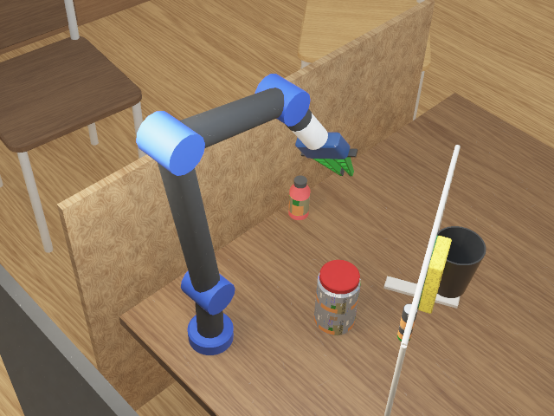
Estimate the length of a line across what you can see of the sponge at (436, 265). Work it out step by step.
Physical size ~ 12.9 cm
Endpoints: (424, 311), (444, 237)
Apparent size = sqrt((444 - 424)**2 + (311 - 237)**2) = 77 px
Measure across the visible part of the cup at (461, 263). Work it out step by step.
Physical size ~ 11.8 cm
Endpoints: (461, 227), (461, 294)
Apparent size = 294 - 227 = 67 px
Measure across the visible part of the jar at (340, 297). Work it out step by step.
Physical size ~ 8.4 cm
Endpoints: (316, 294), (358, 300)
Apparent size = sqrt((358 - 316)**2 + (300 - 294)**2) = 42 px
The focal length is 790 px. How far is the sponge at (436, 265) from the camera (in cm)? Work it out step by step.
Depth = focal length * physical size / apparent size = 790 * 12.9 / 77 = 132.4 cm
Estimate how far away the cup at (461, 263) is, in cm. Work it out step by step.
Depth = focal length * physical size / apparent size = 790 * 11.8 / 67 = 139.1 cm
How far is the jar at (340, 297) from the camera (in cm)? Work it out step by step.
Depth = focal length * physical size / apparent size = 790 * 8.4 / 42 = 158.0 cm
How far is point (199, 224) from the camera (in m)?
1.306
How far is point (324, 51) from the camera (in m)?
2.591
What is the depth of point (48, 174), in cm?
281.5
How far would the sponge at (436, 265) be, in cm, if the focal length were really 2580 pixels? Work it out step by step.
Depth = focal length * physical size / apparent size = 2580 * 12.9 / 77 = 432.2 cm
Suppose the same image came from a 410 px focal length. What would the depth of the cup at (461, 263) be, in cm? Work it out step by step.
Depth = focal length * physical size / apparent size = 410 * 11.8 / 67 = 72.2 cm
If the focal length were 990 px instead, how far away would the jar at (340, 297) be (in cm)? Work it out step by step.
Depth = focal length * physical size / apparent size = 990 * 8.4 / 42 = 198.0 cm
